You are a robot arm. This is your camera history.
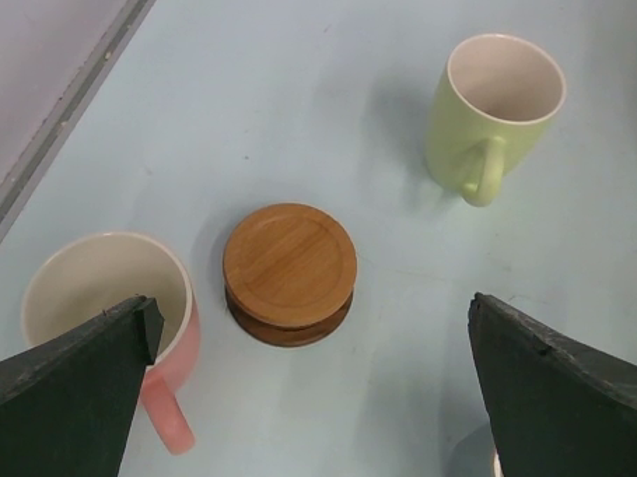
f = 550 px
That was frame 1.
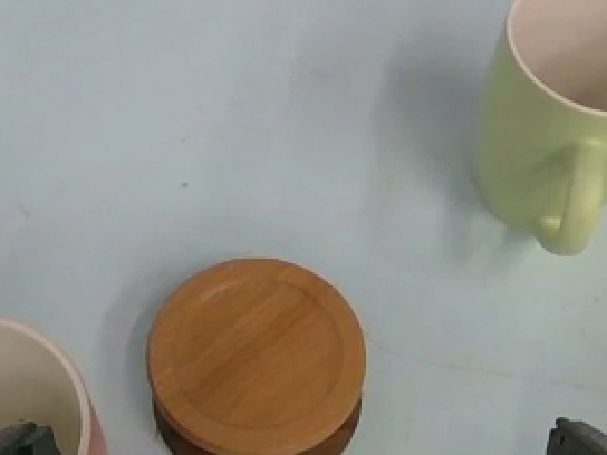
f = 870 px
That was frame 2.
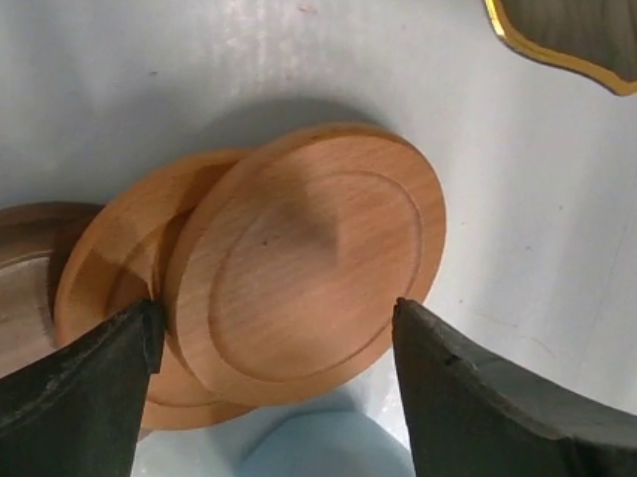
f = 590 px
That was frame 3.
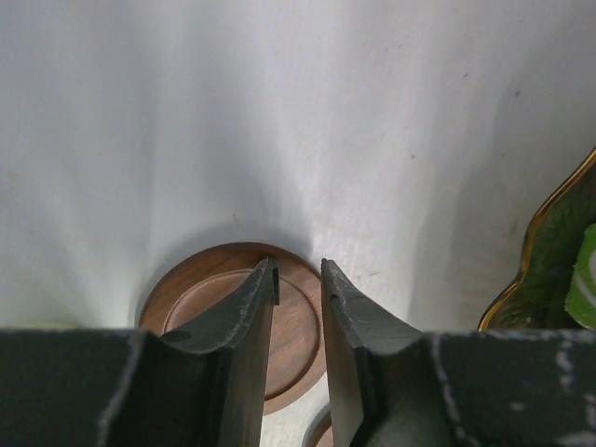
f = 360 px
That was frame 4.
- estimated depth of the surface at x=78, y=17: 124mm
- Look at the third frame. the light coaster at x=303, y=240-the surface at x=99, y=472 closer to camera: the surface at x=99, y=472
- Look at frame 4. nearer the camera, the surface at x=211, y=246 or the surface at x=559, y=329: the surface at x=211, y=246
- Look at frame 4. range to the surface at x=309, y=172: 156mm
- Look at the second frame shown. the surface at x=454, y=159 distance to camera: 454mm
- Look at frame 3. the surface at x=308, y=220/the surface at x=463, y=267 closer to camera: the surface at x=308, y=220
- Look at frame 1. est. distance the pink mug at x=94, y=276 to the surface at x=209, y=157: 168mm
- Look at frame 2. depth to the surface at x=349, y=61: 488mm
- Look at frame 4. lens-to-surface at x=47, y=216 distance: 140mm
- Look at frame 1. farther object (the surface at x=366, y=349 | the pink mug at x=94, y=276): the surface at x=366, y=349
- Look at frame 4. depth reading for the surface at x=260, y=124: 146mm
